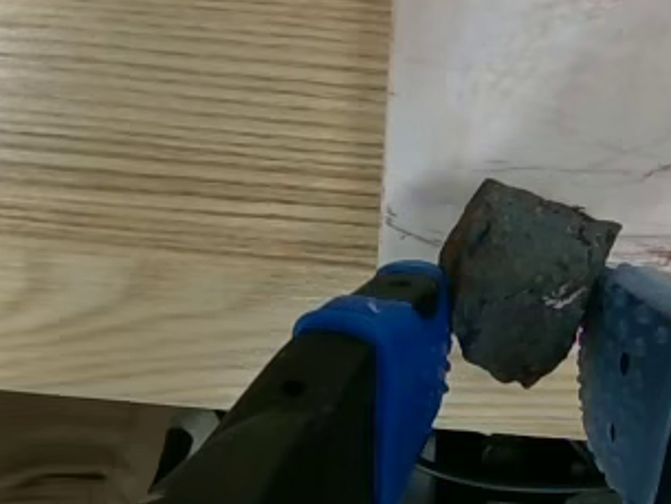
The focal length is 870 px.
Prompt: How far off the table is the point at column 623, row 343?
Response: 0.7 in

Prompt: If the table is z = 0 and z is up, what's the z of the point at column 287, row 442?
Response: 2.0 in

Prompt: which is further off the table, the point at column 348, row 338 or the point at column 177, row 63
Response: the point at column 348, row 338

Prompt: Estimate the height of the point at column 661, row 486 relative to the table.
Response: 1.4 in

